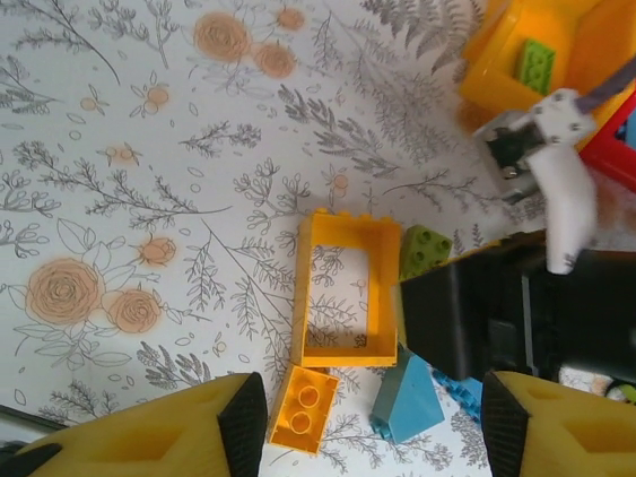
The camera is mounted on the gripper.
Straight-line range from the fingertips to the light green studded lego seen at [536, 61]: 395 mm.
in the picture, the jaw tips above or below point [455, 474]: Above.
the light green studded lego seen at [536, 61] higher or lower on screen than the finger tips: Higher.
